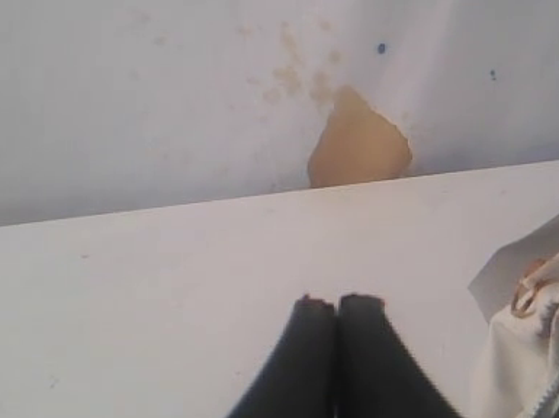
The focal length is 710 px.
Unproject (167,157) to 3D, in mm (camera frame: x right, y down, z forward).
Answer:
(-125, -58, 805)

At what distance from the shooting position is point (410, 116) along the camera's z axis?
762 millimetres

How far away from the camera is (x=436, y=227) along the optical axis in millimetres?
648

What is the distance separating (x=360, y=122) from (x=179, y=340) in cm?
33.2

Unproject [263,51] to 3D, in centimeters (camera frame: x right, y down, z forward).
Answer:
(-1.7, -16.5, 74.2)

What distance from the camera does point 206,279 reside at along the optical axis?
2.064 ft

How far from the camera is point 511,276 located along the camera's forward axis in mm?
407

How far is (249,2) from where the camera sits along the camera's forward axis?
72.0 cm

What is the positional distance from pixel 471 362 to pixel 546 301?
17.0 centimetres

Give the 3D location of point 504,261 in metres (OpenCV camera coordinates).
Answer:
(0.129, 0.030, 0.408)

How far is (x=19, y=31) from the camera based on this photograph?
75.1cm

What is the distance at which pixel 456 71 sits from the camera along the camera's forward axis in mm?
736

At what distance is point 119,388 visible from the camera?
0.51 m

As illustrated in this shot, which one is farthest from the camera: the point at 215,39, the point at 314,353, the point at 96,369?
the point at 215,39

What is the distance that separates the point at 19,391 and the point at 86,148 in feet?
1.12

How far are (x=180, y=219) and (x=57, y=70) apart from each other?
20.9cm

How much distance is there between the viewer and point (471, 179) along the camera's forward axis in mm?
731

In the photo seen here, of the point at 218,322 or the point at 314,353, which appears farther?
the point at 218,322

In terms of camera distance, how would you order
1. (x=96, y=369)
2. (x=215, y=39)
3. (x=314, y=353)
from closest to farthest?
(x=314, y=353) < (x=96, y=369) < (x=215, y=39)

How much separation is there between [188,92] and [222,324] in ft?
0.99

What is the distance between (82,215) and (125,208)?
0.168 feet

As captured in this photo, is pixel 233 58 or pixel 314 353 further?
pixel 233 58
